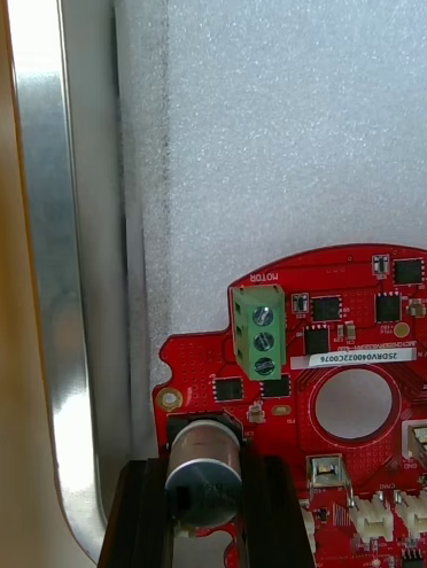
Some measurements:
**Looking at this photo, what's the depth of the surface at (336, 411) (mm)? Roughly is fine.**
About 116 mm

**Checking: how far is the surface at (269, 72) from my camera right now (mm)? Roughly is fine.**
About 106 mm

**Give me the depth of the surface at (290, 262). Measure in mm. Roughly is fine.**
About 110 mm

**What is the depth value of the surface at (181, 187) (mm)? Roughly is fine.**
About 116 mm

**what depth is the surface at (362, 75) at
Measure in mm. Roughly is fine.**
About 105 mm

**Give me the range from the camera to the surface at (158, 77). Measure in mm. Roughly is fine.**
About 107 mm

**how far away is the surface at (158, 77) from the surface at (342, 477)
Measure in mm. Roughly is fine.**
About 110 mm

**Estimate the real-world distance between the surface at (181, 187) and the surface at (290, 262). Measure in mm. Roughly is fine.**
About 34 mm

